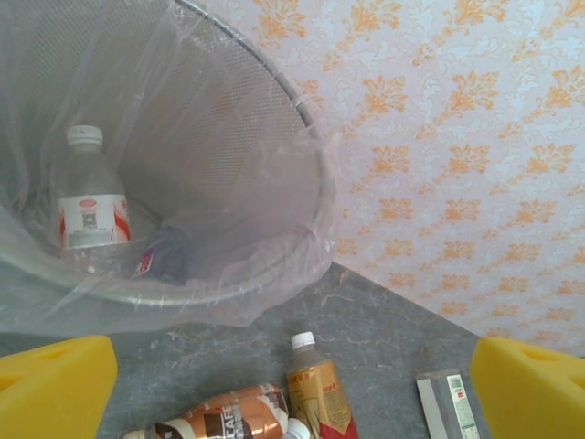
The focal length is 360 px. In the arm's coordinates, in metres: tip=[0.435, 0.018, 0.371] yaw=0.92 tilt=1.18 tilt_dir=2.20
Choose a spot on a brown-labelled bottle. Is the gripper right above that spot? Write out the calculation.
Brown-labelled bottle: pixel (219, 421)
Spot straight below the gripper: below the image
Gap right in the image ≈ 0.116 m
Gap up in the image ≈ 0.024 m
Image right, in the arm's axes = (cos(yaw), sin(yaw)) = (cos(0.92), sin(0.92)) = (0.606, 0.796)
Image up, in the arm's axes = (-sin(yaw), cos(yaw)) = (-0.796, 0.606)
Move = gap right × image right + gap up × image up = 0.116 × (0.606, 0.796) + 0.024 × (-0.796, 0.606) = (0.051, 0.107) m
New position = tip + move = (0.435, 0.018) + (0.051, 0.107) = (0.486, 0.125) m
Distance to move = √(0.051² + 0.107²) = 0.119 m
Lined up (within 0.02 m)? 0.119 ≥ 0.02, so no
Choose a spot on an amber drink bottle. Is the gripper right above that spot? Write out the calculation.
Amber drink bottle: pixel (315, 393)
Spot straight below the gripper: below the image
Gap right in the image ≈ 0.234 m
Gap up in the image ≈ 0.063 m
Image right, in the arm's axes = (cos(yaw), sin(yaw)) = (cos(0.92), sin(0.92)) = (0.606, 0.796)
Image up, in the arm's axes = (-sin(yaw), cos(yaw)) = (-0.796, 0.606)
Move = gap right × image right + gap up × image up = 0.234 × (0.606, 0.796) + 0.063 × (-0.796, 0.606) = (0.092, 0.224) m
New position = tip + move = (0.435, 0.018) + (0.092, 0.224) = (0.527, 0.242) m
Distance to move = √(0.092² + 0.224²) = 0.242 m
Lined up (within 0.02 m)? 0.242 ≥ 0.02, so no
